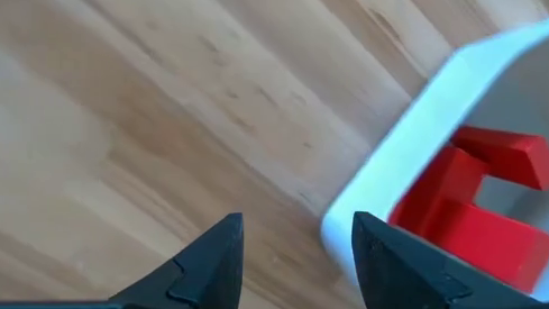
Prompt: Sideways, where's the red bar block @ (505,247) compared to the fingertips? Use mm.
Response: My estimate is 110 millimetres right.

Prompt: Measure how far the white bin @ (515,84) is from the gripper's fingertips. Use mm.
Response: I estimate 239 millimetres.

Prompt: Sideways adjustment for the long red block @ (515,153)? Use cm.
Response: I'd say 13.3 centimetres right.

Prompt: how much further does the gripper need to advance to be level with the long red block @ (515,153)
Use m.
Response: About 0.104 metres.

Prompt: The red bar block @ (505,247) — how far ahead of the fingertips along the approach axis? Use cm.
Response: Looks like 6.2 centimetres.

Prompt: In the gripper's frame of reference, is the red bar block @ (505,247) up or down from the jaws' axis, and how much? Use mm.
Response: Shift 48 millimetres down.

